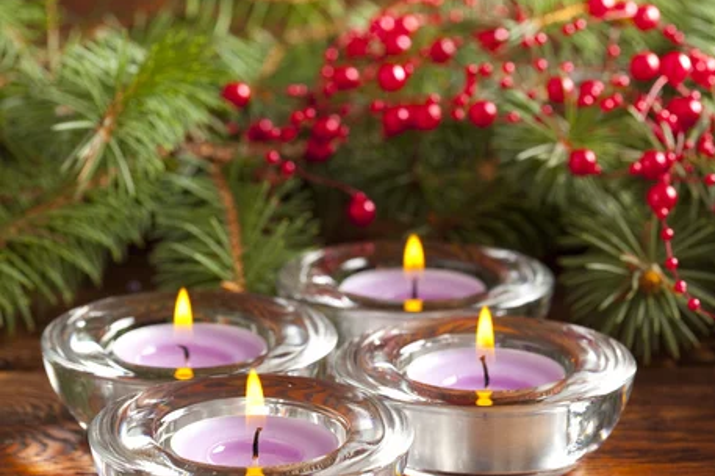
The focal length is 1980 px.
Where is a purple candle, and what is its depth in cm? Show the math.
Pixel: (254, 437)
Edge pixels: (171, 439), (335, 436)
Apparent size = sqrt((335 - 171)**2 + (439 - 436)**2) = 164 px
Real size ~ 3.9 cm
Depth = focal length * real size / apparent size = 1980 * 3.9 / 164 = 47.1 cm
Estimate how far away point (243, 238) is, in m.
0.58
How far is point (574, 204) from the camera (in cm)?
61.0
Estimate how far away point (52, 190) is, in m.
0.58
